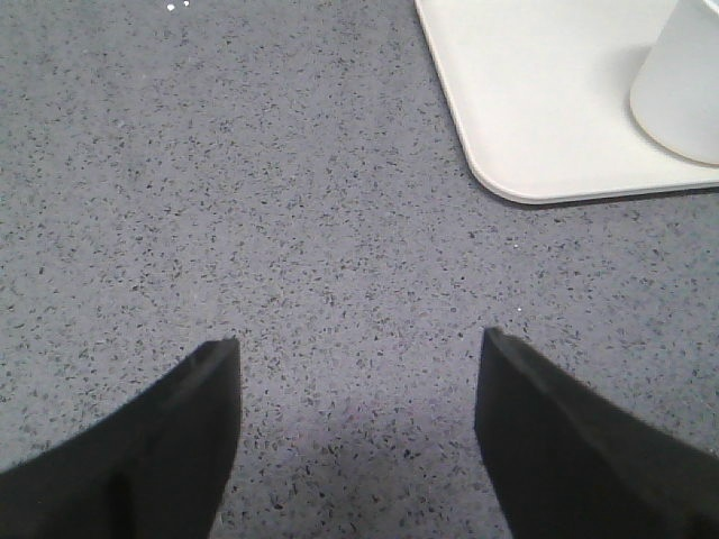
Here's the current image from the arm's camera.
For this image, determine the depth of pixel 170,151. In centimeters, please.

It's about 32.1 centimeters away.

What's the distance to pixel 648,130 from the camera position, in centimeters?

Around 33.5 centimeters.

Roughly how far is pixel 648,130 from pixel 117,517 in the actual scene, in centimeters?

Somewhere around 35.1 centimeters.

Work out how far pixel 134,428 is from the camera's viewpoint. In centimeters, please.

Roughly 7.8 centimeters.

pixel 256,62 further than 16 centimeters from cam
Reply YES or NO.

YES

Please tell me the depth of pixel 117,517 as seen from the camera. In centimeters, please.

About 6.8 centimeters from the camera.

